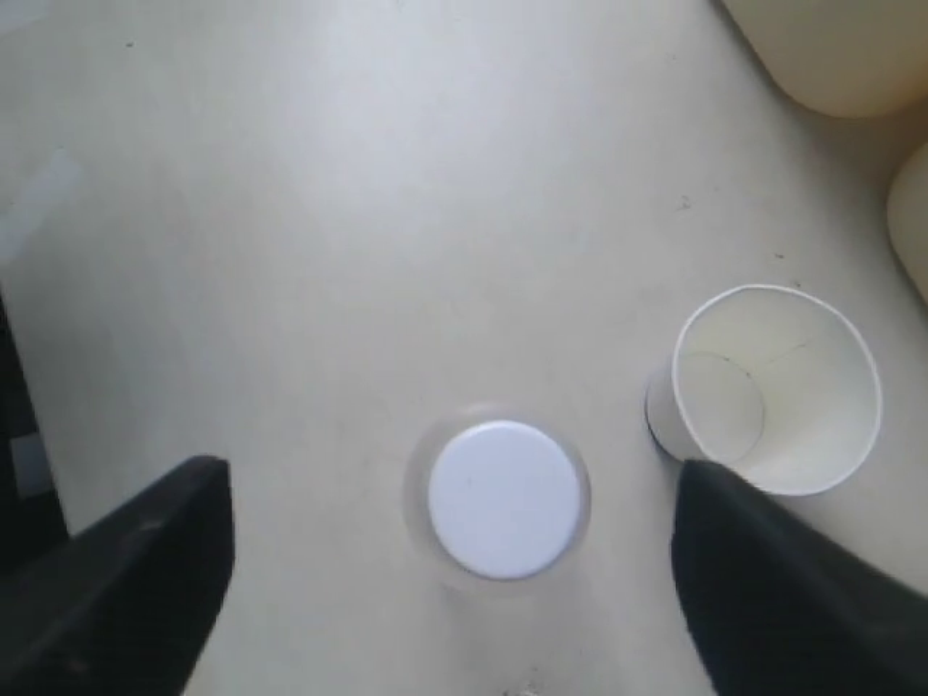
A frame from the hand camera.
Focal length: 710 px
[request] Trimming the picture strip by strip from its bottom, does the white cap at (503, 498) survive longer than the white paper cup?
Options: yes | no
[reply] no
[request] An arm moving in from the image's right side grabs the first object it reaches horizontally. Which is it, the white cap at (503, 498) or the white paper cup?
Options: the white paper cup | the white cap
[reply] the white paper cup
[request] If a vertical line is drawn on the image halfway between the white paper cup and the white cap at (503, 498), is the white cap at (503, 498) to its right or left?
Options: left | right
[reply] left
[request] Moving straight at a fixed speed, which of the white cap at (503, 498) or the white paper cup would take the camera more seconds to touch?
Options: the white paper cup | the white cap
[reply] the white paper cup
